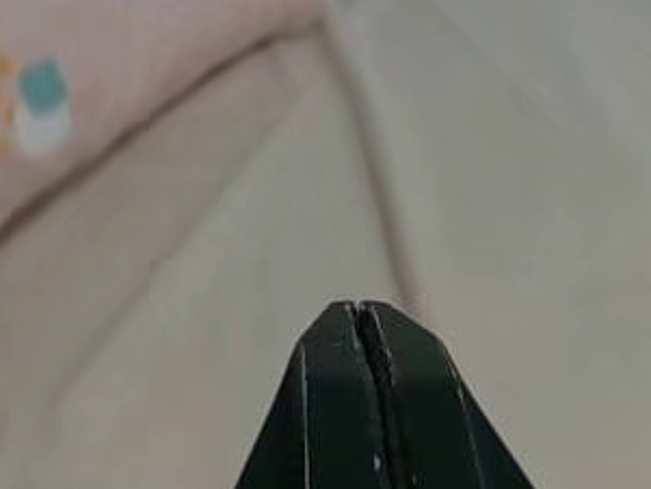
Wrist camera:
distance from camera to point 303,87 ... 54.0 cm
point 468,249 depth ... 46.1 cm
Distance (point 362,96, point 334,24) ... 8.7 cm
point 107,267 depth ... 39.7 cm
